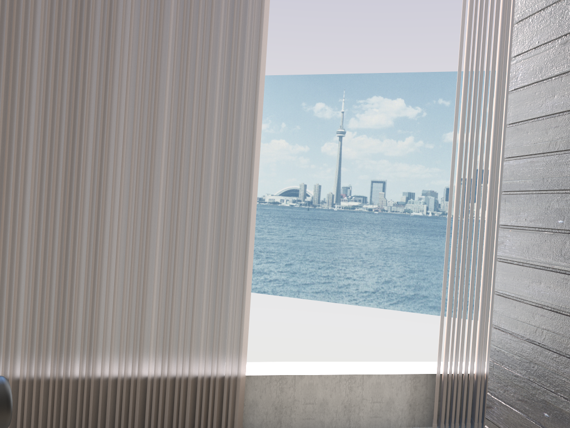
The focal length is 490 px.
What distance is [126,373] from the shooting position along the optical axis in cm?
204

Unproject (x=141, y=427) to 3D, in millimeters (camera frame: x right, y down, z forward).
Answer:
(-604, 898, 2081)

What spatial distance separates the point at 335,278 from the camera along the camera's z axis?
3176 centimetres

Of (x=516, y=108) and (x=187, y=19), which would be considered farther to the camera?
(x=187, y=19)

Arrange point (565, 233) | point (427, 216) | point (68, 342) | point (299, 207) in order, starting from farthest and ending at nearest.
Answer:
1. point (299, 207)
2. point (427, 216)
3. point (68, 342)
4. point (565, 233)

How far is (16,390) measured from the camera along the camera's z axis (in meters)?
1.97

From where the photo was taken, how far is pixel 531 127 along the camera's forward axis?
1.72m

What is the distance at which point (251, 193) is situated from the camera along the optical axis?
2128 mm

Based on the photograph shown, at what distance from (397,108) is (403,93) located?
951 millimetres

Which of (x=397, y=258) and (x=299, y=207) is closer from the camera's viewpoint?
(x=397, y=258)

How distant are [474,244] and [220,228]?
1214 millimetres

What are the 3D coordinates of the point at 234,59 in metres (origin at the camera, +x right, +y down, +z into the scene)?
(-0.22, -0.66, 2.11)

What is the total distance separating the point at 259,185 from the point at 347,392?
103 ft

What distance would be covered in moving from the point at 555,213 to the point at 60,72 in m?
1.88

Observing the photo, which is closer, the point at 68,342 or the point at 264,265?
the point at 68,342

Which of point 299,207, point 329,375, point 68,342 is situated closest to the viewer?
point 68,342

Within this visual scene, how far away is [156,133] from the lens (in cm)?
204

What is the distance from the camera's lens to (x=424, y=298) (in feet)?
98.5

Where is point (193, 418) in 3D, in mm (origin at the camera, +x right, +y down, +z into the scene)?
(-395, 888, 2142)

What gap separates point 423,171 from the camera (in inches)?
1185

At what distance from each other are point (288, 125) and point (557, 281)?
31.8 meters

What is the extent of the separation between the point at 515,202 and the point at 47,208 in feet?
5.86

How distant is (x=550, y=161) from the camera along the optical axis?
1.63 meters
